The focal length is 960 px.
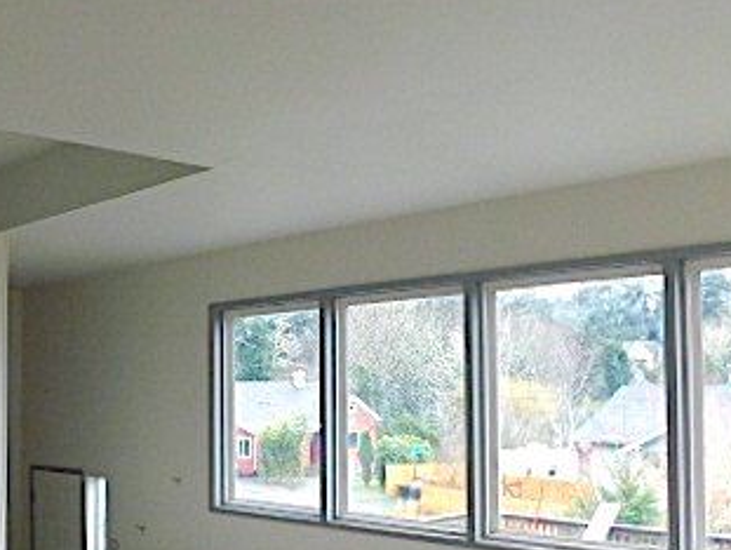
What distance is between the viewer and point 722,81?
3540 millimetres

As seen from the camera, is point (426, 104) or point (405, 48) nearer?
point (405, 48)

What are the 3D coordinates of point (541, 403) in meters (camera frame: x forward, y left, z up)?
(5.40, -0.98, -0.72)

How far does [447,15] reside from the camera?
9.55 ft

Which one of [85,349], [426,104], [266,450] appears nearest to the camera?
[426,104]

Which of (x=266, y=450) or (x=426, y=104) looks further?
(x=266, y=450)

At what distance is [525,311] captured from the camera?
5515 mm

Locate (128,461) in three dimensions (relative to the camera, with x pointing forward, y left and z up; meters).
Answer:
(7.82, 1.99, -1.56)

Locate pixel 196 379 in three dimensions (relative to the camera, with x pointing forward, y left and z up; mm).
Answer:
(7252, 1301, -806)

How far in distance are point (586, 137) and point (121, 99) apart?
1974 mm

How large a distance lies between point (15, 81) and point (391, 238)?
307 centimetres

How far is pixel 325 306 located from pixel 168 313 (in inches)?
66.0

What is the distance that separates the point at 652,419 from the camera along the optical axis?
488cm

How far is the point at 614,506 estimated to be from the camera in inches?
197

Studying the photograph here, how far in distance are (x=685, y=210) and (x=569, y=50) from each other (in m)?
1.81

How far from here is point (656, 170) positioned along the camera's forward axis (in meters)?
4.85

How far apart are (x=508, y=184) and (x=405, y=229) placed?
3.26 feet

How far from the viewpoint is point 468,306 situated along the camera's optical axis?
5636 millimetres

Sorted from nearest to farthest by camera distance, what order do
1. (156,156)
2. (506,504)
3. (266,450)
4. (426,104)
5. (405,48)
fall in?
1. (405,48)
2. (426,104)
3. (156,156)
4. (506,504)
5. (266,450)

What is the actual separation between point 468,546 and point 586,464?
0.86 meters

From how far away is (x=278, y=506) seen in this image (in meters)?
6.75

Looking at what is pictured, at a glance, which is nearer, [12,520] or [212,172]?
[212,172]

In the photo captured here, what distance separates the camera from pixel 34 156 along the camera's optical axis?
5907 millimetres
